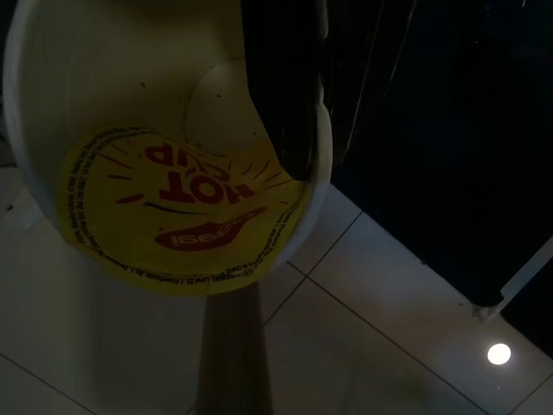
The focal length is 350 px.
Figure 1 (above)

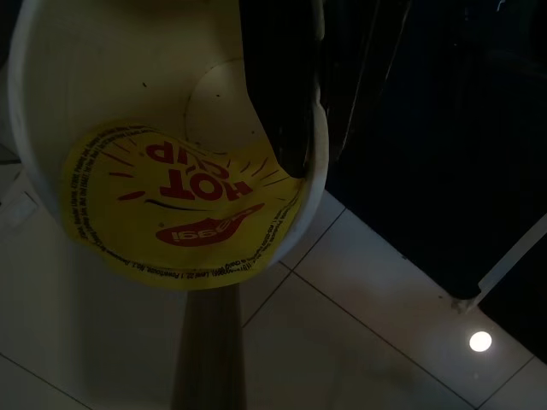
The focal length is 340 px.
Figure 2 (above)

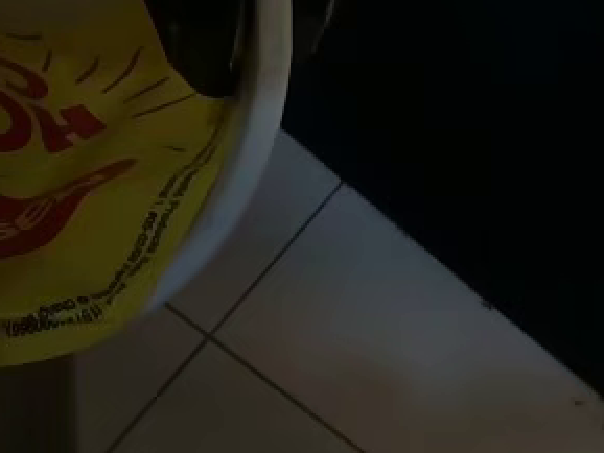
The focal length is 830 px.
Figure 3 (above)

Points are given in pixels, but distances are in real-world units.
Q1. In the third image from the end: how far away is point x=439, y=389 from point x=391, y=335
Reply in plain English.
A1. Just about 7.1 inches.

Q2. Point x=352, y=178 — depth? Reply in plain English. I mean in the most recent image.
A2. 28.5 inches.

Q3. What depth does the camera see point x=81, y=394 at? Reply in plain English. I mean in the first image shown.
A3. It's roughly 32.9 inches from the lens.

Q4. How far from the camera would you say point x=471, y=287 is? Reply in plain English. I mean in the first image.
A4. About 28.9 inches from the camera.

